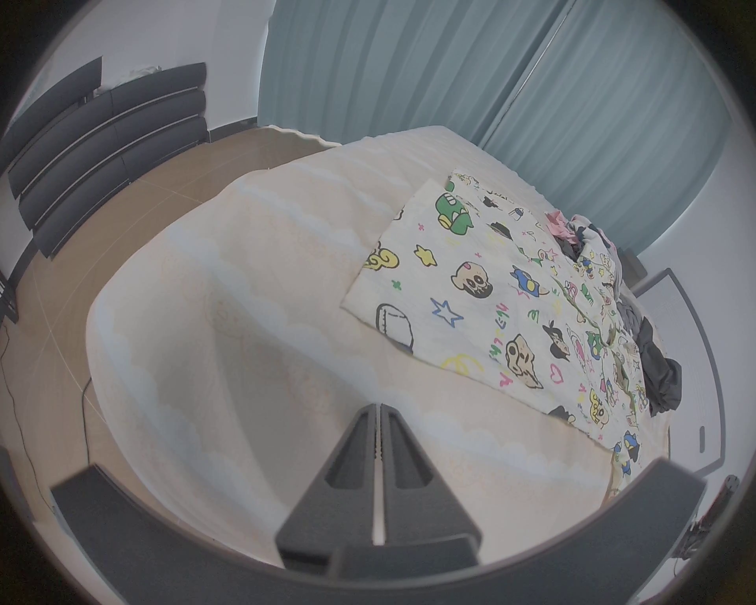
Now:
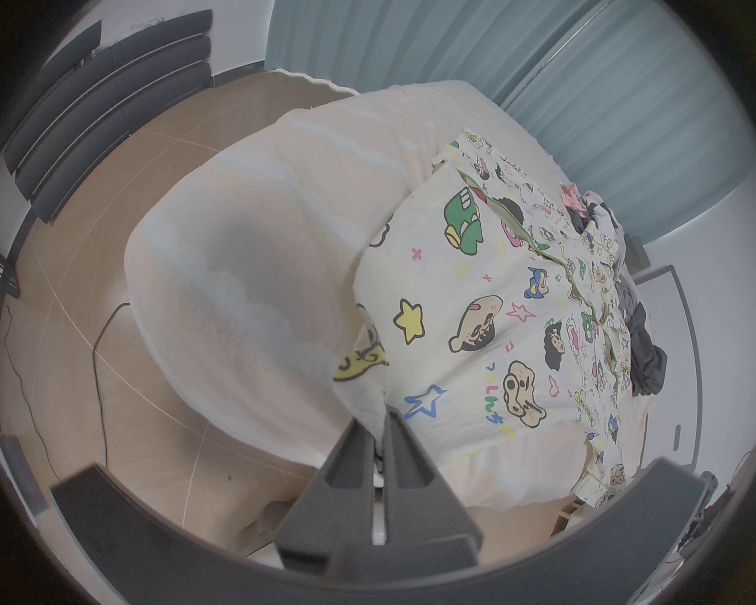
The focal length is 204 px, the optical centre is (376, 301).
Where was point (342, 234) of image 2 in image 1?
[261, 320]
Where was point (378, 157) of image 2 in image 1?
[323, 219]
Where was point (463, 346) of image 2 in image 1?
moved
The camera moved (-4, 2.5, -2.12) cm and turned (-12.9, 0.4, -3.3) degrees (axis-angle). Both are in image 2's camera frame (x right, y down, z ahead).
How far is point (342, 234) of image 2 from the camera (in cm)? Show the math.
Match in image 1: (261, 320)
Lens distortion: too large to triangulate
Estimated depth ≈ 11.8 cm
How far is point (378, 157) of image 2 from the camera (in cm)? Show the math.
Match in image 1: (323, 219)
Lens distortion: too large to triangulate
Estimated depth ≈ 15.8 cm
